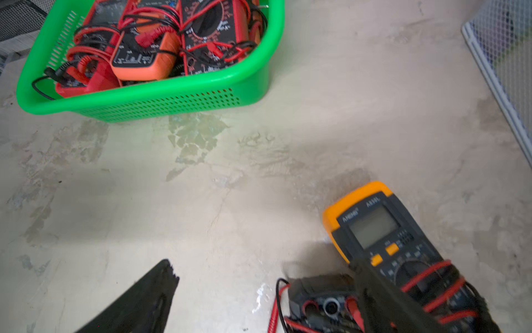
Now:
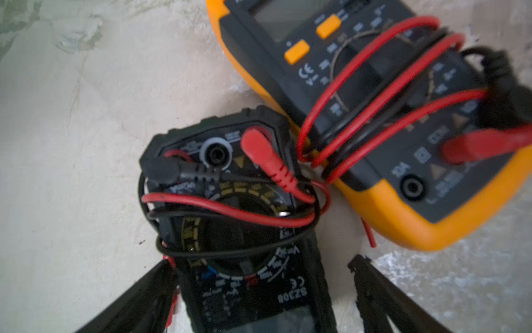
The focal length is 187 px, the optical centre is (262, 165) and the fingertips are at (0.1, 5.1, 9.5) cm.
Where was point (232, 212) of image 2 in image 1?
out of view
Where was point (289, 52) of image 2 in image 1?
[372, 259]
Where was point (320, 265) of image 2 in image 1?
out of view
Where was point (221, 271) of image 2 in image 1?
out of view
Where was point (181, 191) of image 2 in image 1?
[310, 324]
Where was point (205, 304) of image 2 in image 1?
out of view
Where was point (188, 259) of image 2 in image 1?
out of view
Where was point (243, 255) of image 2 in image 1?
out of view
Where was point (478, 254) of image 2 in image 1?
out of view
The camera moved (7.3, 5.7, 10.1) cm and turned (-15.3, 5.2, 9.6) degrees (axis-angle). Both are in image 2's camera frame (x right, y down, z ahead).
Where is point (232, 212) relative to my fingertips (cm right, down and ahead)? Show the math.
In image 1: out of view, so can't triangulate
Estimated depth ≈ 7.5 cm
Right of the camera = (x − centre x) × depth / focal length = (232 − 262) × 7.5 / 187 = -1.2 cm
Down from the camera = (y − centre y) × depth / focal length = (212 − 165) × 7.5 / 187 = 1.9 cm
Offset = (right, down, depth) − fingertips = (-1.2, 1.9, 7.5) − (0.1, 5.1, 9.5) = (-1.3, -3.2, -2.0) cm
Is that point where the fingertips would close? no
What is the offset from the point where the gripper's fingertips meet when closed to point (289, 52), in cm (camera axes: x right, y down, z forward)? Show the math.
In image 1: (372, 259)
Lens distortion: small, but non-square pixels can throw off triangulation
Estimated depth ≈ 7.6 cm
Right of the camera ≈ 1.1 cm
Down from the camera ≈ -4.2 cm
Offset = (right, down, depth) − fingertips = (1.1, -4.2, 7.6) − (0.1, 5.1, 9.5) = (1.0, -9.3, -1.9) cm
Is that point where the fingertips would close? no
